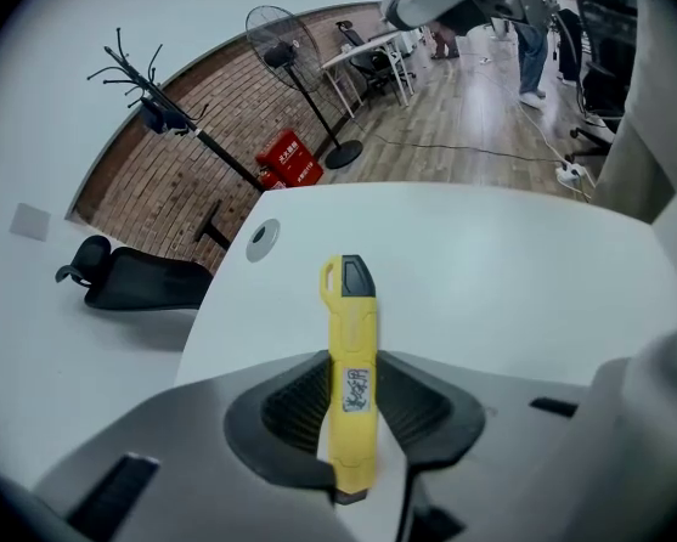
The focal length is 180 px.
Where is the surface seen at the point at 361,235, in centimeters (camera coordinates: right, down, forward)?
(2.1, -3.3, 16.6)

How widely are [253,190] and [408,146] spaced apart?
1.403m

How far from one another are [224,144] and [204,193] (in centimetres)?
43.3

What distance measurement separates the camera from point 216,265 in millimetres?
1419

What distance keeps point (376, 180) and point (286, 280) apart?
1376 millimetres

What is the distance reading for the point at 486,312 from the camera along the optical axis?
92 mm

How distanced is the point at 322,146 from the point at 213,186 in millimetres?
1317

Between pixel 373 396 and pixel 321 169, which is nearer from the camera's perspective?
pixel 373 396

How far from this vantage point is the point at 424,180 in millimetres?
1088

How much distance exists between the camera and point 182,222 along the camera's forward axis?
3.691ft

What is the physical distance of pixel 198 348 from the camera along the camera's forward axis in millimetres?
244

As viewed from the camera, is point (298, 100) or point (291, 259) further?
point (298, 100)

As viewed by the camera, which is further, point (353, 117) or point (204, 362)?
point (353, 117)

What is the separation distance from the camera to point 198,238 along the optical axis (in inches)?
35.69

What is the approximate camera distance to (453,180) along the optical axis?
972 mm

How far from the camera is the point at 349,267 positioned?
4.36 inches

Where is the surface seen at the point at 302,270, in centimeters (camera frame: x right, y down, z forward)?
(-3.7, 0.0, 18.7)

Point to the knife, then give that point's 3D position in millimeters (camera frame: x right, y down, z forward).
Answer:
[349,316], at (6, 27, 106)
